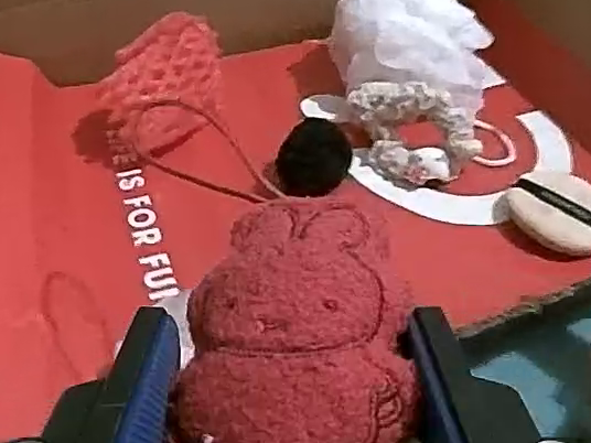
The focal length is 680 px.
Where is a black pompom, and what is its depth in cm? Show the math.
Location: (314, 161)
Edges: (277, 152), (349, 164)
Span in the image = √((349 − 277)² + (164 − 152)²) = 73 px
Actual span ≈ 3.4 cm
Distance = focal length × actual span / span in the image = 680 × 3.4 / 73 = 31.7 cm
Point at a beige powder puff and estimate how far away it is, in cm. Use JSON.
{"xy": [552, 219], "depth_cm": 29.6}
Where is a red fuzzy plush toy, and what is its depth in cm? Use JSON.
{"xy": [292, 376], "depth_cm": 9.7}
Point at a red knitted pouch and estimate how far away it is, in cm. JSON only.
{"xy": [171, 78], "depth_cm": 34.0}
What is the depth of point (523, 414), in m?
0.084
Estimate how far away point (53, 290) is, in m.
0.263
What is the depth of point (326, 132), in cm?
31.6
